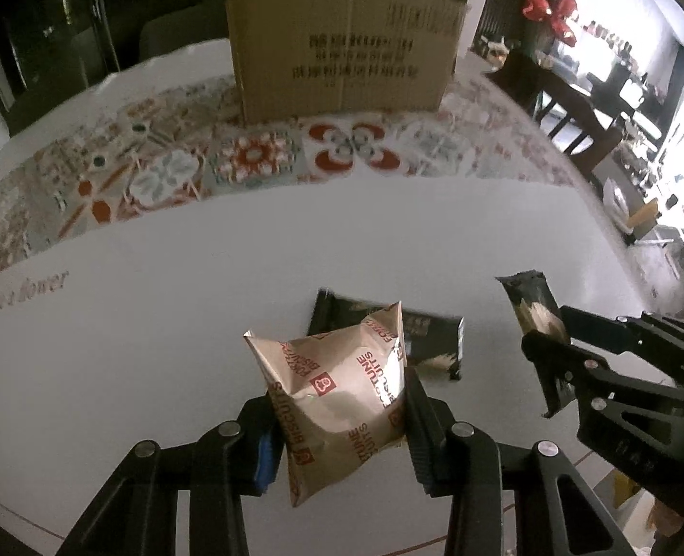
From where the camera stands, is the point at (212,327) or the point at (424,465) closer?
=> The point at (424,465)
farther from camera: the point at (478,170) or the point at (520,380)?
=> The point at (478,170)
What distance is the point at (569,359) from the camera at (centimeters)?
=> Roughly 10.8 cm
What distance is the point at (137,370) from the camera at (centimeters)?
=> Roughly 14.4 cm
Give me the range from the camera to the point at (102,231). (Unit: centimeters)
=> Roughly 19.4 cm
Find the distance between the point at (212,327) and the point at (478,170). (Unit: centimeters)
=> Roughly 26.7 cm
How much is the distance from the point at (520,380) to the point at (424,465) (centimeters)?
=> Roughly 13.4 cm
